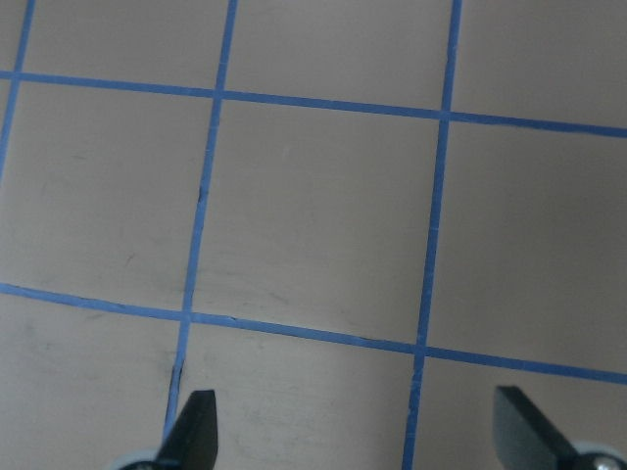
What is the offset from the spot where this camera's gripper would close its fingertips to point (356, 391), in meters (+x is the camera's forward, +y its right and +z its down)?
(0.278, 0.025, 0.094)

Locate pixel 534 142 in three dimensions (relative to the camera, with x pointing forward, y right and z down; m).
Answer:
(0.448, 0.214, -0.091)

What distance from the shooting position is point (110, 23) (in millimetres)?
491

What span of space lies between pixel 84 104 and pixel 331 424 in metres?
0.419

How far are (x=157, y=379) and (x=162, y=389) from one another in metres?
0.011

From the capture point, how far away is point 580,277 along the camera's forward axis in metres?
0.434

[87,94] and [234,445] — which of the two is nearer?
[234,445]

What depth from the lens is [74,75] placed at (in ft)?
1.602

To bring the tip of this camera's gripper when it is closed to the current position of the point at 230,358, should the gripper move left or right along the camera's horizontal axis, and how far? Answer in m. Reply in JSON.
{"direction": "left", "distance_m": 0.098}

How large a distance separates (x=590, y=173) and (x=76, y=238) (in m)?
0.522

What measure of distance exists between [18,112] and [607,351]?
64.9cm

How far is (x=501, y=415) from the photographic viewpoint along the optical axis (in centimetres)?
13.9

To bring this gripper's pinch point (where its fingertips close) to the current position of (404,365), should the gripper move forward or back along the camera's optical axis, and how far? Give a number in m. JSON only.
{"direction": "forward", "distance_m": 0.277}

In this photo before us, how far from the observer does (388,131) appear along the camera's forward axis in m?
0.459

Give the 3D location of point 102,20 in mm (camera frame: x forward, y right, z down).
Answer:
(492, -235, -233)

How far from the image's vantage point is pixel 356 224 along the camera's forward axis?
1.487 ft

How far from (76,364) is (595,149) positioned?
0.561m

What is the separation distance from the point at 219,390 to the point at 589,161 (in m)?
0.428

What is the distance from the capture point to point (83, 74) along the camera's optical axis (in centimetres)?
48.8

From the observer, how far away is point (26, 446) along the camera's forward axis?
17.97 inches

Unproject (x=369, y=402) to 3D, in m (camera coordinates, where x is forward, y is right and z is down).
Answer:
(0.437, 0.050, 0.163)

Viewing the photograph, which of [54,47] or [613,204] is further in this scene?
[54,47]

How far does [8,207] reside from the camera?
480 mm

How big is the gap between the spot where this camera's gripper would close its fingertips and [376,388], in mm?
295

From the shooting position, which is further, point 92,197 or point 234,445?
point 92,197
